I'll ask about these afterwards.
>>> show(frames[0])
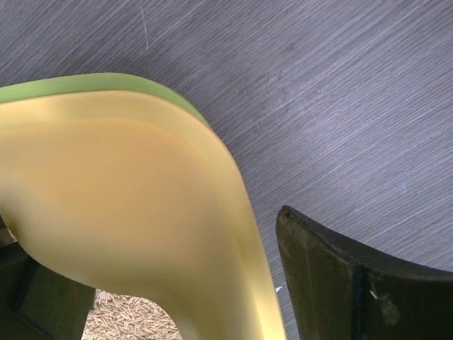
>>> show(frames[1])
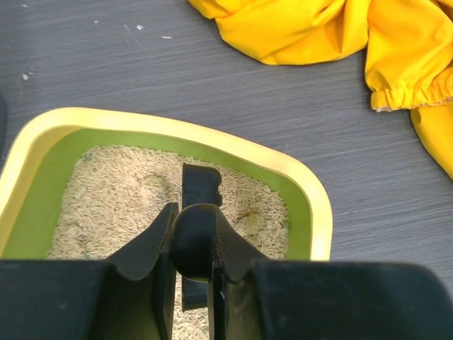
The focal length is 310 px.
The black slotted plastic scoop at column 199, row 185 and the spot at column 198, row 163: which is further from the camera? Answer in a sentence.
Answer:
The spot at column 198, row 163 is farther.
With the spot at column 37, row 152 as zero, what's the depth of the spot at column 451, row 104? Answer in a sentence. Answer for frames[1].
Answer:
The spot at column 451, row 104 sits 17.3 centimeters further back.
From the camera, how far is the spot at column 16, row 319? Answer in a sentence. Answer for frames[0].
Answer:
I'd say 7.0 centimeters.
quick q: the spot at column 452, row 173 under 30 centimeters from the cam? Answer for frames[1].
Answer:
No.
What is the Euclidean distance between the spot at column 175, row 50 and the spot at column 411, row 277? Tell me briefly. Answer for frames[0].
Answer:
approx 19.9 centimeters
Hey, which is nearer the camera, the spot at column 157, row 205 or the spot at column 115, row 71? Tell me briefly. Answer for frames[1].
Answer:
the spot at column 157, row 205
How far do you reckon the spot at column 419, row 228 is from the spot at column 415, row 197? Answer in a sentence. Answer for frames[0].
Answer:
They're about 2.8 centimeters apart.
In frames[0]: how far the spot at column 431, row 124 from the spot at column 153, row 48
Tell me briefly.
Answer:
20.9 centimeters or so.
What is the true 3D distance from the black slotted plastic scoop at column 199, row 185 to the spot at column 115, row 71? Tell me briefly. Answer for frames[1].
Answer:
~26.6 centimeters
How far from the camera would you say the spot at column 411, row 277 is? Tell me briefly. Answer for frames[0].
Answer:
Somewhere near 6.4 centimeters.
